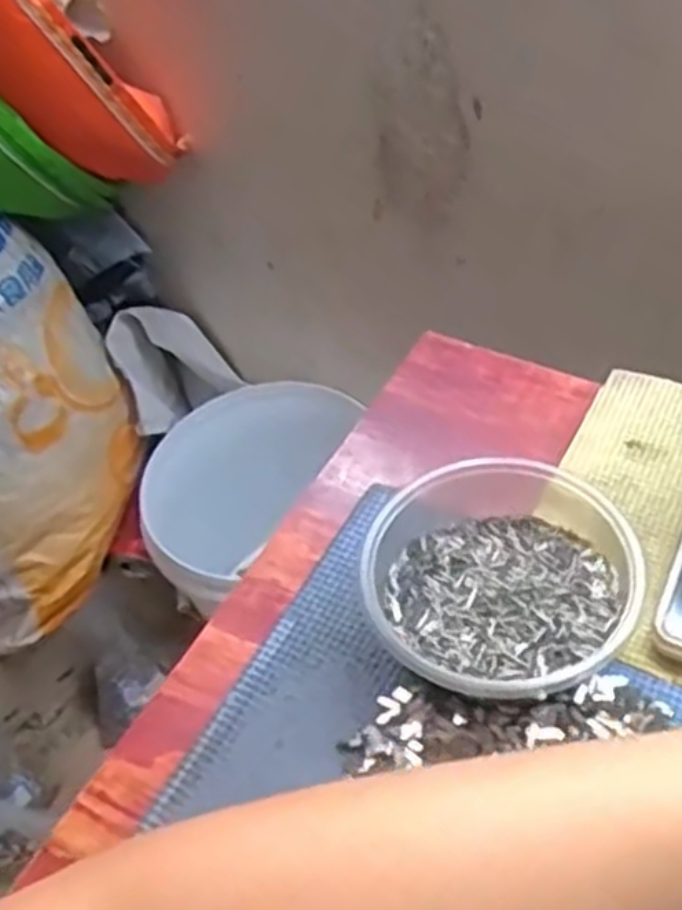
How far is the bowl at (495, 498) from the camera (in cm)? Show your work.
Endpoints: (359, 576), (646, 576)
Real span ≈ 12.3 cm
Span in pixels = 646 - 359 = 287 px
Focal length ≈ 980 px
Depth = focal length · real span / span in pixels = 980 · 12.3 / 287 = 42.0 cm
